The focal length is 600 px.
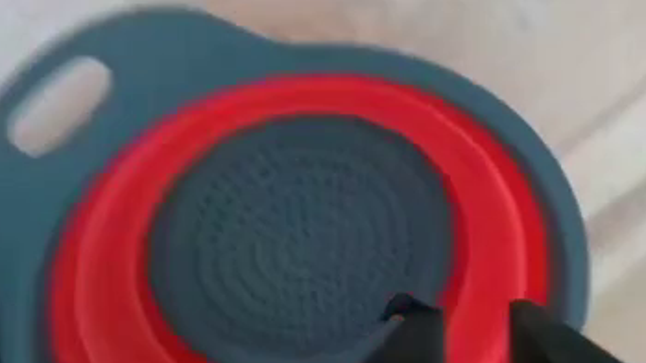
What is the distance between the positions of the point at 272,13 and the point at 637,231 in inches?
8.82

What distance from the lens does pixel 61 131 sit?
0.251 m

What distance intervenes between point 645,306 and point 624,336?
0.022 meters

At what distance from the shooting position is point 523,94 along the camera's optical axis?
0.275 m

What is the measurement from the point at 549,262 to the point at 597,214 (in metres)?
0.106

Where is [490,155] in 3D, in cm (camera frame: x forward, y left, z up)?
(20.3, -5.8, 0.9)

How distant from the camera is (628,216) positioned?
1.003 ft

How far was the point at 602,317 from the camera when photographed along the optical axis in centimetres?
32.5

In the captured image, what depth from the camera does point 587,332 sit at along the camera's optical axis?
0.327 m

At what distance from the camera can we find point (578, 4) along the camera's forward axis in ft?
0.868

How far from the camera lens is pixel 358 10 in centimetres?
25.4

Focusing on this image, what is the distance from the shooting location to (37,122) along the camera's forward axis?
0.252m

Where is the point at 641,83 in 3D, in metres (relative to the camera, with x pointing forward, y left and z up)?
(0.282, -0.159, 0.050)

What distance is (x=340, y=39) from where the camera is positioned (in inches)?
10.10

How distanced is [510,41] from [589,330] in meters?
0.178

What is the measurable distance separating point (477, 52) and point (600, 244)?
132mm

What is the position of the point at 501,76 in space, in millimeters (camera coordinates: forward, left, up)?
(271, -83, 49)
